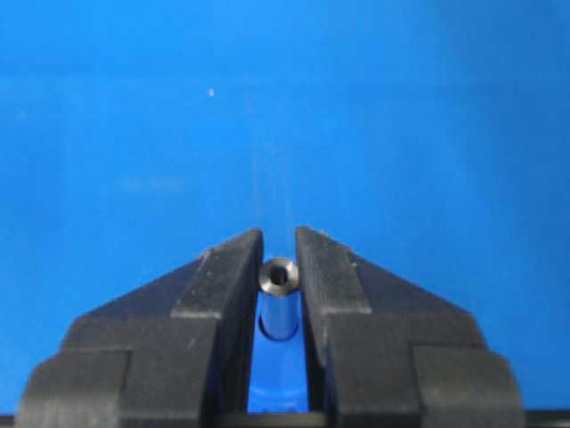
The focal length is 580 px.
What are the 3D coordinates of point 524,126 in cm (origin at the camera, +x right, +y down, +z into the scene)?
(13.2, -5.2, 31.4)

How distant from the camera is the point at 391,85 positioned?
31.8 cm

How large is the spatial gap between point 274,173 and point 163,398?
0.684ft

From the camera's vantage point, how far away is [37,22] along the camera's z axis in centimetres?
31.1

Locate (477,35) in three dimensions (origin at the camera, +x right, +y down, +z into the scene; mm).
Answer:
(118, -112, 346)

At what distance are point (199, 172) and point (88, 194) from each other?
51 mm

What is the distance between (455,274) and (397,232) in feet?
0.105

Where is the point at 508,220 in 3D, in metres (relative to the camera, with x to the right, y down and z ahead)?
(0.110, -0.001, 0.281)

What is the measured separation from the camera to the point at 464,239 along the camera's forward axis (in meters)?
0.273

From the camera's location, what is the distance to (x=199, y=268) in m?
0.115

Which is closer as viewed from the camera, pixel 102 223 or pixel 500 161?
pixel 102 223

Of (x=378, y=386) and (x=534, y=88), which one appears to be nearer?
(x=378, y=386)

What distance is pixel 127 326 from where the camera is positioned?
85 millimetres

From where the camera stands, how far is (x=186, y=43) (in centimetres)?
31.6

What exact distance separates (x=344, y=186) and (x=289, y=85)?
6.8cm

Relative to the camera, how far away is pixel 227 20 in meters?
0.329

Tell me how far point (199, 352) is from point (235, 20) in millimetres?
284

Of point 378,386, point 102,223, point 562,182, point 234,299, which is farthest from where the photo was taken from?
point 562,182

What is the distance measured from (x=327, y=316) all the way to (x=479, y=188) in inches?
8.71

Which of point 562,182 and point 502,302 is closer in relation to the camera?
point 502,302

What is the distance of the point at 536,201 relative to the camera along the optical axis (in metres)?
0.289

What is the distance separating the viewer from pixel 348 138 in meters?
0.296

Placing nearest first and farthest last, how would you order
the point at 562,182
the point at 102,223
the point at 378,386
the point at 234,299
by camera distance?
the point at 378,386 → the point at 234,299 → the point at 102,223 → the point at 562,182
